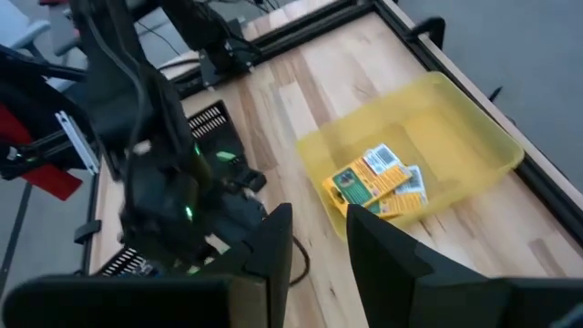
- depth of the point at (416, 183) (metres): 0.418
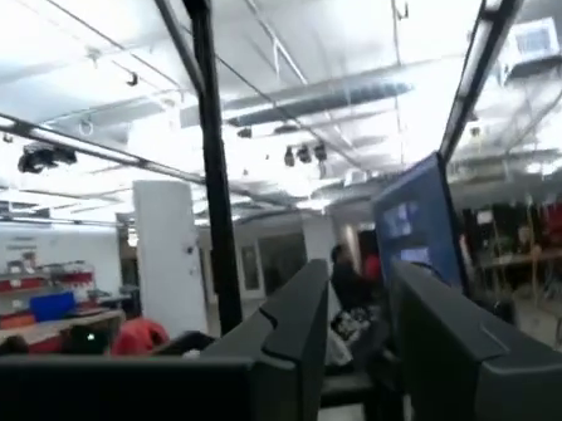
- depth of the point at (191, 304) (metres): 4.424
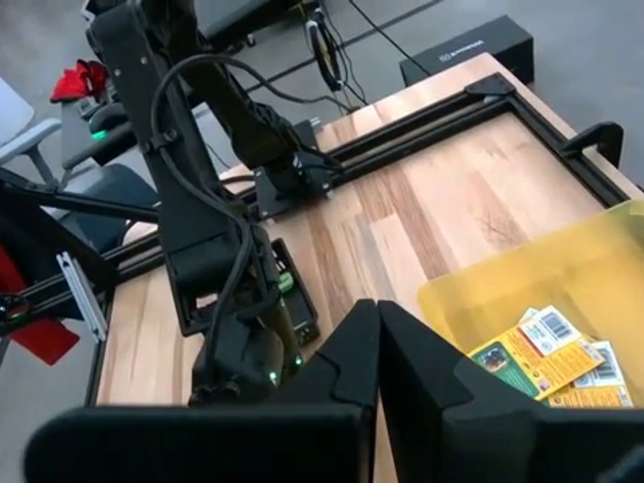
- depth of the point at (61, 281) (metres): 0.806
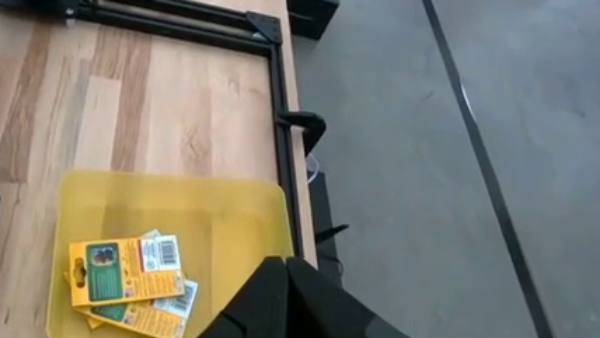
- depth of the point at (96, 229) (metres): 0.497
